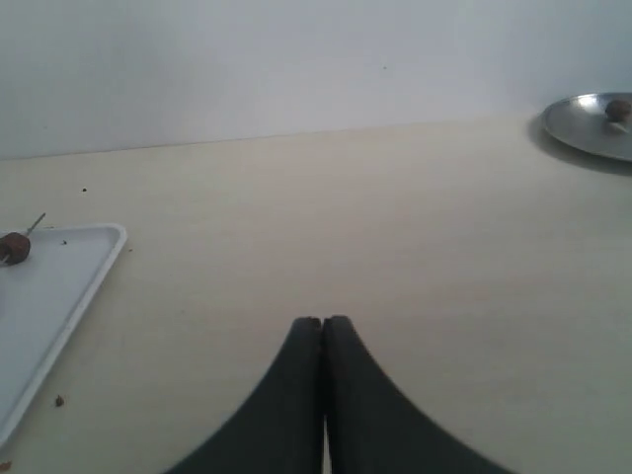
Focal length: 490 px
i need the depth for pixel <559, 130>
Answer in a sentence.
From the viewpoint of this photo, pixel <559, 130> is 0.586 metres away.

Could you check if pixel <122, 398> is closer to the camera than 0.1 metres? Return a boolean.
false

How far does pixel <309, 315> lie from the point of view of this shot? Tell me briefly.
Along the camera's viewing axis, pixel <309, 315> is 0.373 metres out.

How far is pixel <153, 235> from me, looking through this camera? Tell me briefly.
The image puts pixel <153, 235> at a depth of 0.484 metres.

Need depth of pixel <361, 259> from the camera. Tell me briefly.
The camera is separated from pixel <361, 259> by 0.425 metres.

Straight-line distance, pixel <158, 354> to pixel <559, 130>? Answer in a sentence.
A string stretched from pixel <158, 354> to pixel <559, 130> would measure 0.509 metres.

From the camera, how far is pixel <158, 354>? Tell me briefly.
In camera coordinates, pixel <158, 354> has a depth of 0.354 metres.

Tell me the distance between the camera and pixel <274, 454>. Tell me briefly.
The camera sees pixel <274, 454> at a depth of 0.065 metres.

